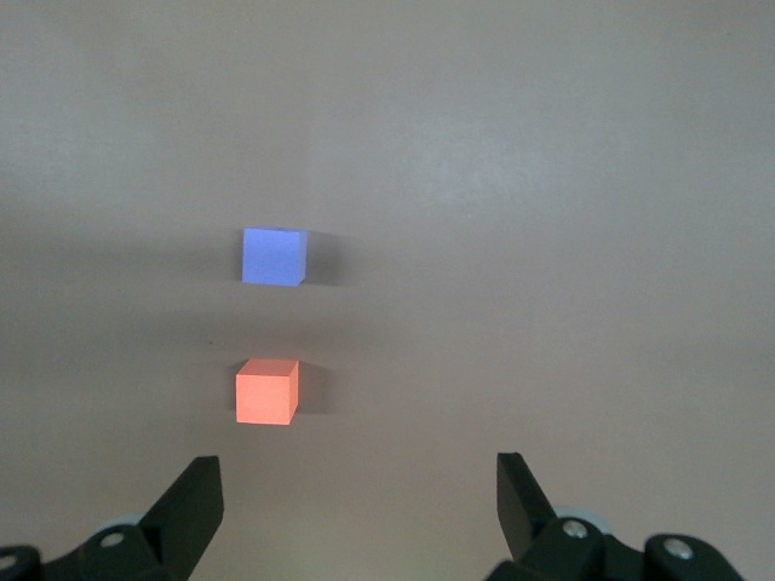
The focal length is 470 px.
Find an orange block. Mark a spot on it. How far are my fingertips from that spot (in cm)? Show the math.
Where the fingertips would meet: pixel (359, 462), depth ≈ 16.4 cm
Orange block: pixel (268, 381), depth ≈ 53.9 cm
Ahead = object depth - fingertip depth = 53.9 - 16.4 = 37.5 cm
Right of the fingertips ≈ -13.0 cm
Down from the fingertips ≈ 4.3 cm
Total distance = √(ahead² + right² + down²) = √(37.5² + (-13.0)² + 4.3²) = 39.9 cm
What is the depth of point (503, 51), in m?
0.526
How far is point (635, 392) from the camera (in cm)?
60.7
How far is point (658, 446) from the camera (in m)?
0.622
